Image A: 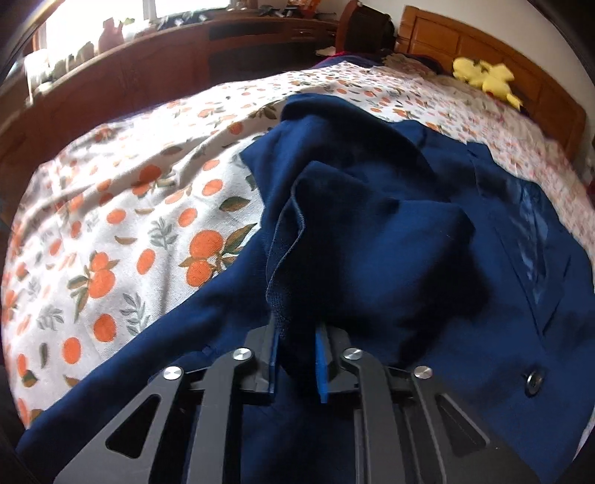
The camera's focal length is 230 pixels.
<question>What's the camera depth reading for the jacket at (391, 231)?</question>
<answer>About 0.129 m.</answer>
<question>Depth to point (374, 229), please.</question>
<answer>About 0.132 m.</answer>
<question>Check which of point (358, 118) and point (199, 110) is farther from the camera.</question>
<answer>Point (199, 110).</answer>
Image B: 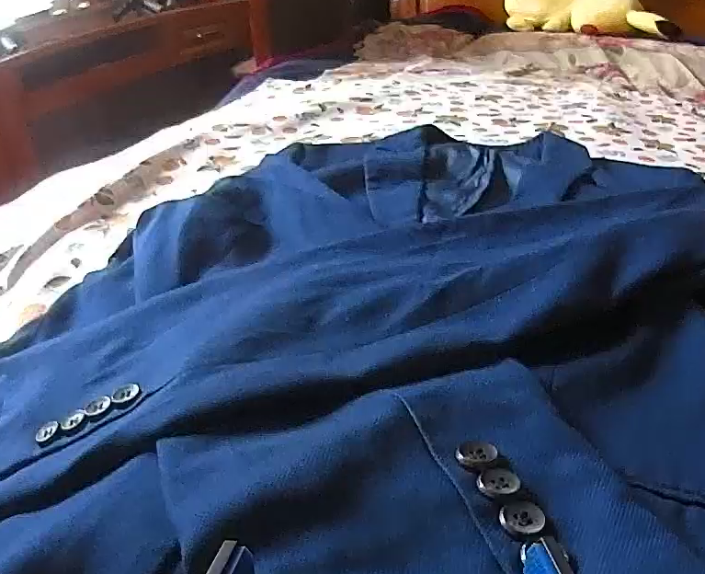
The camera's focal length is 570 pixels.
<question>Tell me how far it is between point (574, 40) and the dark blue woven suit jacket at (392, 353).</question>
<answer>About 1.440 m.</answer>
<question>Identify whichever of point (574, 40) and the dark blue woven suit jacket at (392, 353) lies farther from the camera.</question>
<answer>Point (574, 40).</answer>
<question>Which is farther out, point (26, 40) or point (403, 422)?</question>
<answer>Point (26, 40).</answer>
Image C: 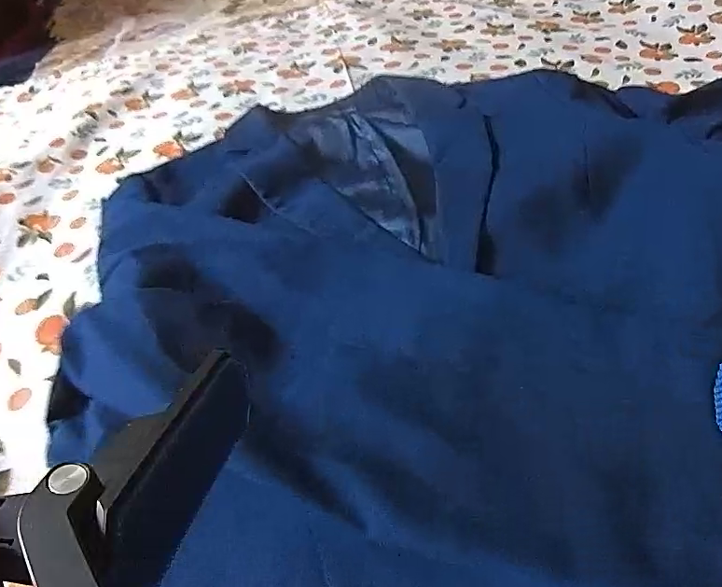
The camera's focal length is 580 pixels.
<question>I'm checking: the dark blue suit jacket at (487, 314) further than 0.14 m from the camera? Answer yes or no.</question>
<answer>Yes.</answer>
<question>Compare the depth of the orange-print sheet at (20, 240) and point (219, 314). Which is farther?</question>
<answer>The orange-print sheet at (20, 240).</answer>
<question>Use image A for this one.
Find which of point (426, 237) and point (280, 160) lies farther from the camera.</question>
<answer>Point (280, 160).</answer>
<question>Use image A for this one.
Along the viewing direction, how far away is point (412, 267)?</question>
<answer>About 0.112 m.</answer>
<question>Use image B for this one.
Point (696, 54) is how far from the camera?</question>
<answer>About 1.182 m.</answer>
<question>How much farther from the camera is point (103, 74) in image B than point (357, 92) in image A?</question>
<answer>1.052 m.</answer>
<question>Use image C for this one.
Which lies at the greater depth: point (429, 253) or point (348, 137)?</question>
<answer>Point (348, 137).</answer>
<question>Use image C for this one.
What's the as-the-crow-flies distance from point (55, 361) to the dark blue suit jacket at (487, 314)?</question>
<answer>About 0.273 m.</answer>
